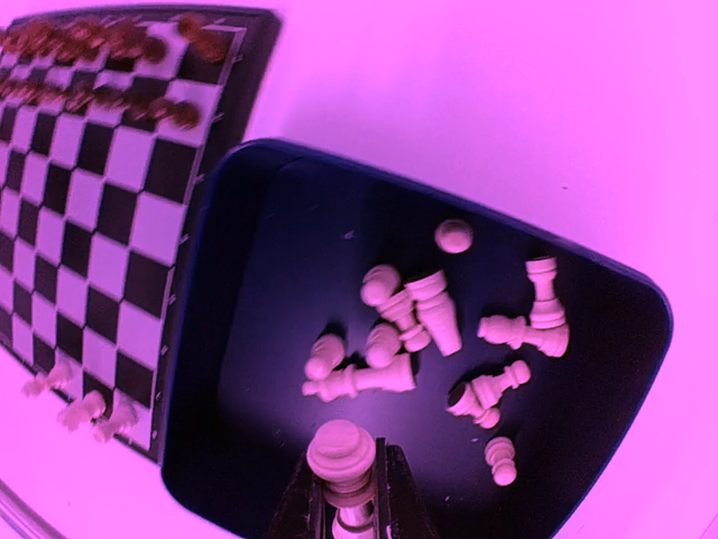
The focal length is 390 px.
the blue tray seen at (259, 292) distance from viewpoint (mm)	195
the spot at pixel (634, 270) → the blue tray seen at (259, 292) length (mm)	169
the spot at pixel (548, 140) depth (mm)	161
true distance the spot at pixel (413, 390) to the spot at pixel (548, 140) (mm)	140
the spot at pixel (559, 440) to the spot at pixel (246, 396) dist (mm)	167
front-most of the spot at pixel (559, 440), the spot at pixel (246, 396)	spot at pixel (559, 440)
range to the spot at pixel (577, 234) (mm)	164
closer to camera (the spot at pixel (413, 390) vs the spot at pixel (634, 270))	spot at pixel (634, 270)
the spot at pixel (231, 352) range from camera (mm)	203
